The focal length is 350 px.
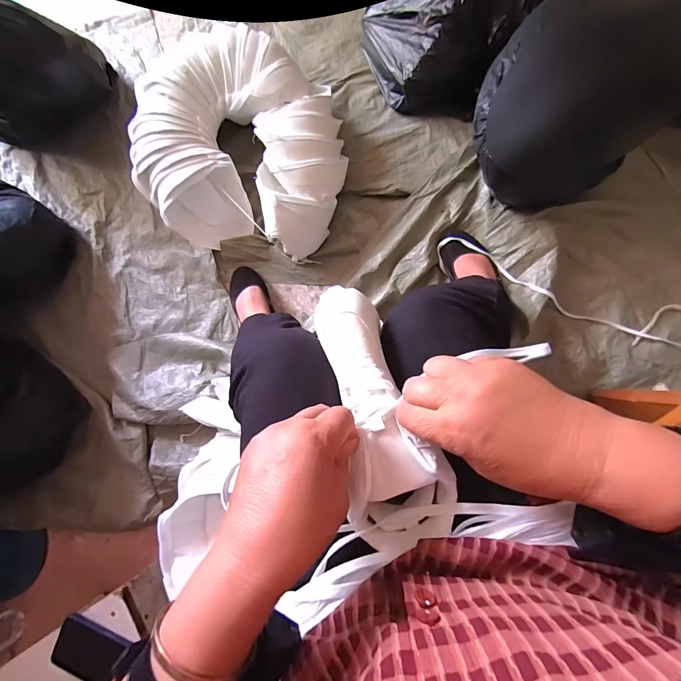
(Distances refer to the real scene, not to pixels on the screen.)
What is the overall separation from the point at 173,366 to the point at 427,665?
78.7 centimetres

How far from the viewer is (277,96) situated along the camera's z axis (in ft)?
2.46

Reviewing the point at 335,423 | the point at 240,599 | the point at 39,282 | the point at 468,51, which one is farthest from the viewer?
the point at 39,282

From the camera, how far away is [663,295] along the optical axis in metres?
0.76

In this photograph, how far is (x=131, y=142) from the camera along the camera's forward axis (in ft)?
2.51

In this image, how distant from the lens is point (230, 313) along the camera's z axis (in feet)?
2.73

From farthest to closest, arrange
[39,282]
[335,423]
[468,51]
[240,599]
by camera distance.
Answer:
[39,282] > [468,51] > [335,423] > [240,599]

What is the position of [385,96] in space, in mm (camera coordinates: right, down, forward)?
(112, -609, 849)

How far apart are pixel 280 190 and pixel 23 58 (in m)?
0.60

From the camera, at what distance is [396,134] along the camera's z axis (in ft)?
2.76

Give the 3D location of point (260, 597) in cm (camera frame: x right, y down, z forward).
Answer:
(-4.5, 14.5, 19.7)

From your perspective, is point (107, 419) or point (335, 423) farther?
point (107, 419)

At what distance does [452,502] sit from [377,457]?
86 mm

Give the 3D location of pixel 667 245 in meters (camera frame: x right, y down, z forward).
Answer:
(0.725, -0.213, 0.773)

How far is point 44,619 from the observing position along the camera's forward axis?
793 mm

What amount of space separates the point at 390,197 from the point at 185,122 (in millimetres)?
481

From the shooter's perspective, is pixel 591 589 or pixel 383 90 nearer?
pixel 591 589

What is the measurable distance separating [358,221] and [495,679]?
0.79 meters

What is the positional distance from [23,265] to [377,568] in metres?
1.00

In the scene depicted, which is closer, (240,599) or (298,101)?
(240,599)

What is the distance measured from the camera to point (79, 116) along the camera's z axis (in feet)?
2.85

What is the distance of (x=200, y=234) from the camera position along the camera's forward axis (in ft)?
2.67

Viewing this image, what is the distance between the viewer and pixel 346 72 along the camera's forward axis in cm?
87.7
